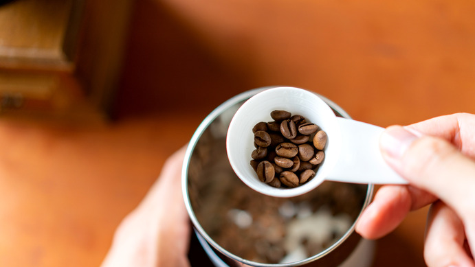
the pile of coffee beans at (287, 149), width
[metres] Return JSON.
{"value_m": 0.034}
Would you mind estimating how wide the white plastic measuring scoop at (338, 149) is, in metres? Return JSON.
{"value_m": 0.044}
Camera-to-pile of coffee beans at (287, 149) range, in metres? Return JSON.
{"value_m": 0.262}
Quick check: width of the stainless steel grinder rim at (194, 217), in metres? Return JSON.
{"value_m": 0.091}
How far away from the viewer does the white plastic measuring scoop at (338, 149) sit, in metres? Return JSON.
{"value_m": 0.246}
